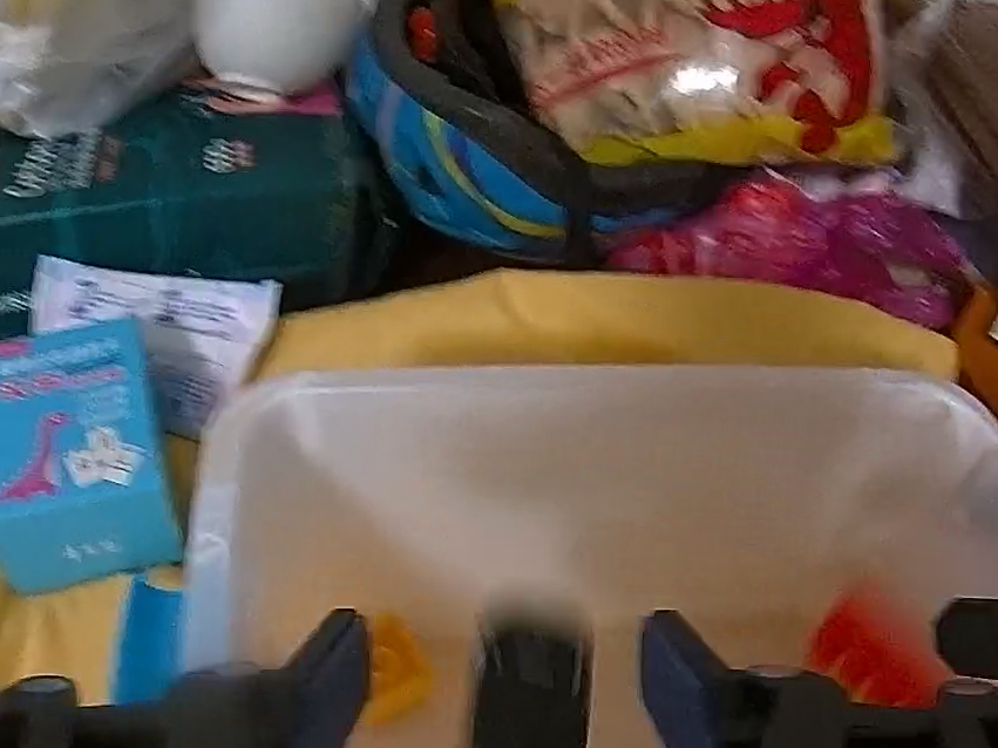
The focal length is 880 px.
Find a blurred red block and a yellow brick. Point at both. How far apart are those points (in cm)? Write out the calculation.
Blurred red block: at (869, 645), depth ≈ 33.8 cm
Yellow brick: at (402, 663), depth ≈ 34.3 cm
Difference in the image plane ≈ 19.4 cm
Depth difference = 34.3 − 33.8 = 0.5 cm
Distance = √(difference in the image plane² + depth difference²) = √(19.4² + 0.5²) = 19.4 cm
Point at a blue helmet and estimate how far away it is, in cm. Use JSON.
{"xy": [459, 164], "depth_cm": 44.8}
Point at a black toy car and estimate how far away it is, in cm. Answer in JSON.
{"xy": [523, 727], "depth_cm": 13.6}
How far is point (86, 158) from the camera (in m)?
0.424
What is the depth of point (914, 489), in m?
0.322
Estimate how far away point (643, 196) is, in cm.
47.8
